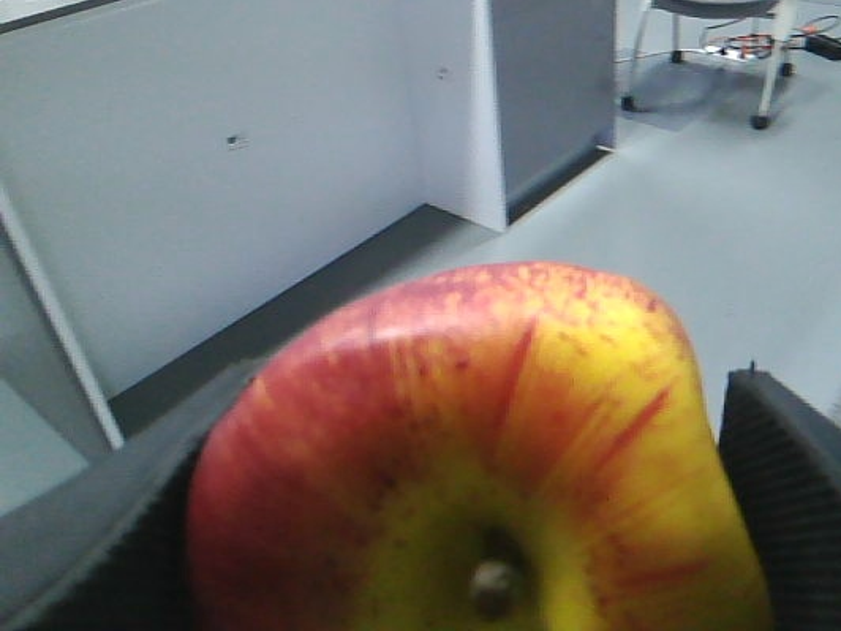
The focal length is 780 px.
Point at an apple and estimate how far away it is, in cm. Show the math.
Position in the image: (479, 449)
Opposite edges: (204, 445), (715, 445)
Size in pixels = 715 - 204 = 511 px
Physical size ~ 5.9 cm
Distance = focal length * physical size / size in pixels = 780 * 5.9 / 511 = 9.0 cm
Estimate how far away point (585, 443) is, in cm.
8.6
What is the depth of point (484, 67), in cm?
200.9
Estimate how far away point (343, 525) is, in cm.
8.4
